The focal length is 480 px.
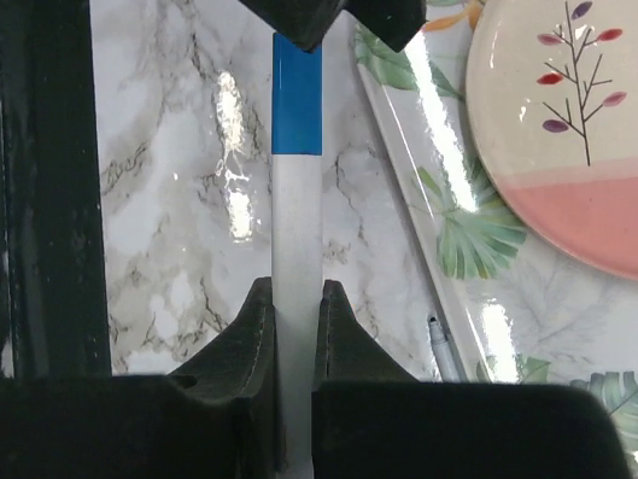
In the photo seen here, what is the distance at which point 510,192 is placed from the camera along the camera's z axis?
24.9cm

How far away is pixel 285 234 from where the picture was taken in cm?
11.6

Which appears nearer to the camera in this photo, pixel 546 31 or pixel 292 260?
pixel 292 260

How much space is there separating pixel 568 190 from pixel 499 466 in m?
0.25

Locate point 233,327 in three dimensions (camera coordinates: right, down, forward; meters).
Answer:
(-0.019, 0.019, 0.104)

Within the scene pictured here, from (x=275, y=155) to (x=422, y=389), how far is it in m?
0.09

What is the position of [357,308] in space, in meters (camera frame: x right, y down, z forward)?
(0.022, 0.039, 0.273)

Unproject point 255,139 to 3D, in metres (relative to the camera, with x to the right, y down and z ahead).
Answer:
(-0.038, -0.060, 0.283)

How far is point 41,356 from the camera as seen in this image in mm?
289

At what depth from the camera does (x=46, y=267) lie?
292mm

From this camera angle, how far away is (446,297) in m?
0.26

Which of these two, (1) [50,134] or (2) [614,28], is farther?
(1) [50,134]

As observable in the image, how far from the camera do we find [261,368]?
0.08 metres

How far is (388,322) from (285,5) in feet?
0.70

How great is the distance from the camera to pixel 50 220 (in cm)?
29.3

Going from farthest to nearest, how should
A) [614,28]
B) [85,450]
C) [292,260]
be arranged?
[614,28], [292,260], [85,450]

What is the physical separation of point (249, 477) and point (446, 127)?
24.0cm

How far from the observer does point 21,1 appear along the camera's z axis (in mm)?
301

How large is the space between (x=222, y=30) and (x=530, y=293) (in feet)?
0.78

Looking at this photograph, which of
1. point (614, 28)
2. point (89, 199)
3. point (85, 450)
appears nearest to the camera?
point (85, 450)

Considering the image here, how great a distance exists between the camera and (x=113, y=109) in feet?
0.96

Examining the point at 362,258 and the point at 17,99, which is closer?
the point at 362,258

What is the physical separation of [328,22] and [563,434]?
73mm
